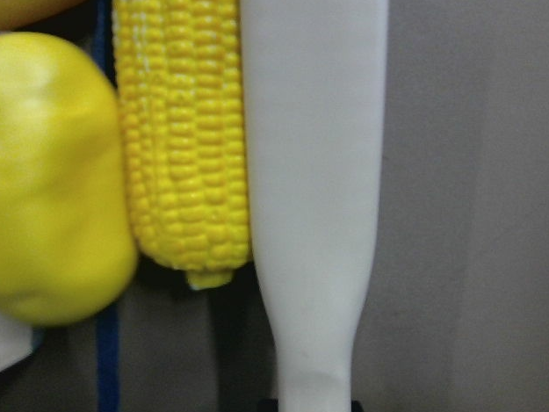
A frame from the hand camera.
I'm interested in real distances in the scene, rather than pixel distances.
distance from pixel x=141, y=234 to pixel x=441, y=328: 145 millimeters
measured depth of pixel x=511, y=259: 188 millimeters
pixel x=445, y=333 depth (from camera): 192 millimeters
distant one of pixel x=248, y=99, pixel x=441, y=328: pixel x=441, y=328
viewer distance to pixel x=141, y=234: 126 millimeters
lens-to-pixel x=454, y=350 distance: 194 millimeters
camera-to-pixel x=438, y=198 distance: 180 millimeters
